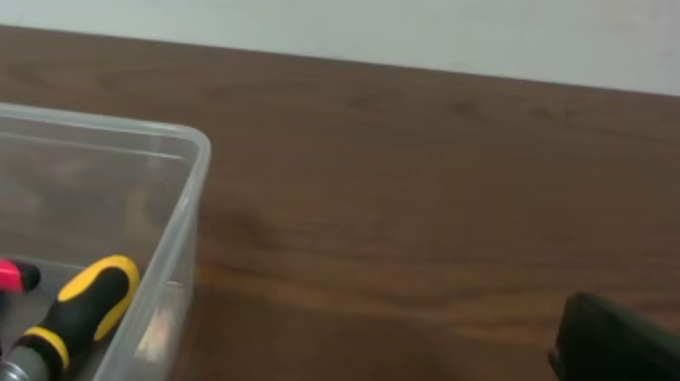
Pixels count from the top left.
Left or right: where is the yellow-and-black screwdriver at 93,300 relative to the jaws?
Left
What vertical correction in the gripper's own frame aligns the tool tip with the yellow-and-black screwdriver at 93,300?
Down: 12.1 cm
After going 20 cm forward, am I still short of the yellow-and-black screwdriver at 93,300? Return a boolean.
False
